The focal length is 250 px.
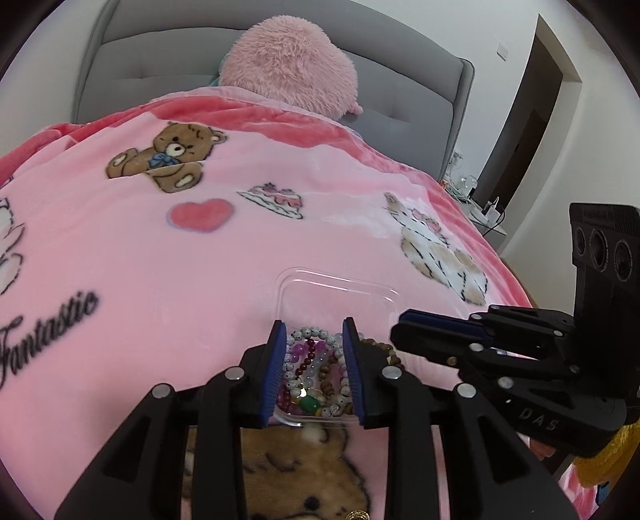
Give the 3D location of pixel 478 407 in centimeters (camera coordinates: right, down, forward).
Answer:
(5.2, 4.4, 5.7)

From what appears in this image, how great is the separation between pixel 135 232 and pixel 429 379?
332 millimetres

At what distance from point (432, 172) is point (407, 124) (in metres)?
0.231

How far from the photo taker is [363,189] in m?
0.466

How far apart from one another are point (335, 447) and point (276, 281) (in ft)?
0.514

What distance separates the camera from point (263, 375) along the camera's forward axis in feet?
0.266

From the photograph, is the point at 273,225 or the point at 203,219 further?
the point at 273,225

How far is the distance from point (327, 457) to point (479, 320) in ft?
0.448

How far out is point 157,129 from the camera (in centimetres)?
33.6

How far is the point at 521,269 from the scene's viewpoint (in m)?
1.619

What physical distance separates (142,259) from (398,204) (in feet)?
1.518

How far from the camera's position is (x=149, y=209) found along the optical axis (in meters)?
0.238

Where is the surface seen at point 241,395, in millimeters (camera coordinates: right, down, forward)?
(-25, 42, 72)

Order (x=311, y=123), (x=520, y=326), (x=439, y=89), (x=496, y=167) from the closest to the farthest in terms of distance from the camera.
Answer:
(x=520, y=326)
(x=311, y=123)
(x=439, y=89)
(x=496, y=167)

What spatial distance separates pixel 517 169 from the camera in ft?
8.404

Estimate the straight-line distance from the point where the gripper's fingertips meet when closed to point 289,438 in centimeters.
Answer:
8.5

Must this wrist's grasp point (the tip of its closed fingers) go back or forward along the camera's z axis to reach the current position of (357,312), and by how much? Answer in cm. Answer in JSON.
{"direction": "forward", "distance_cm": 10.6}

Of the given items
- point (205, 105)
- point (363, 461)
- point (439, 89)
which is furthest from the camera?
point (439, 89)

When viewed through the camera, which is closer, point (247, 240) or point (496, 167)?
point (247, 240)

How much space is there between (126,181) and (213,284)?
0.765 feet

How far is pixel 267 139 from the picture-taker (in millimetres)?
434

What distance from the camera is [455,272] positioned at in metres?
0.359

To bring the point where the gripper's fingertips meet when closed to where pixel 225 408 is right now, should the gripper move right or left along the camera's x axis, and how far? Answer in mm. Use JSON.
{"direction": "left", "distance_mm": 27}

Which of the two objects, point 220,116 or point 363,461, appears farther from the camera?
point 220,116

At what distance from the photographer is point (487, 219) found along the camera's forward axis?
91.2cm

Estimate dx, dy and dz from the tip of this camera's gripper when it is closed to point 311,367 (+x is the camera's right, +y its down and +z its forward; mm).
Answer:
(-4, 43, 53)

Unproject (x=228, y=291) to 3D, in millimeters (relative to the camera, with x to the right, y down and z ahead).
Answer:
(-77, 20, 206)
